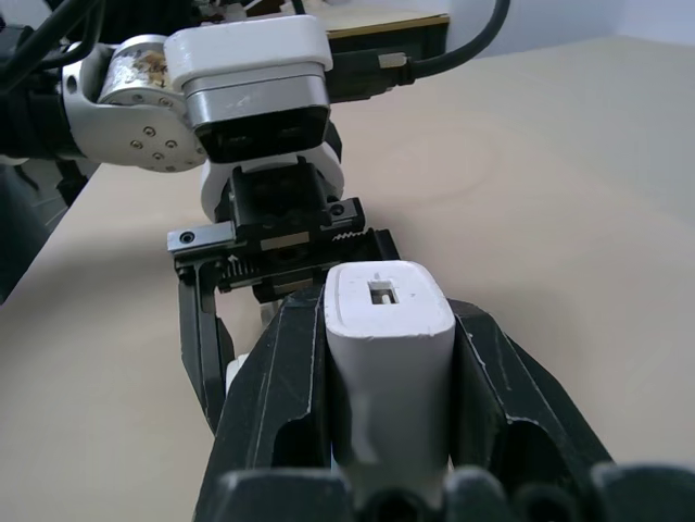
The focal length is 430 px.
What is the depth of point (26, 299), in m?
0.242
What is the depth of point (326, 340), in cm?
7.3
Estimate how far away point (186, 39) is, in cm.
11.4
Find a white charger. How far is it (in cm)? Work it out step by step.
Location: (387, 312)
Edge pixels: (339, 383), (449, 383)
Size in the image = 449 - 339 = 110 px
Actual size ≈ 1.8 cm
Distance = focal length · actual size / size in the image = 430 · 1.8 / 110 = 7.0 cm
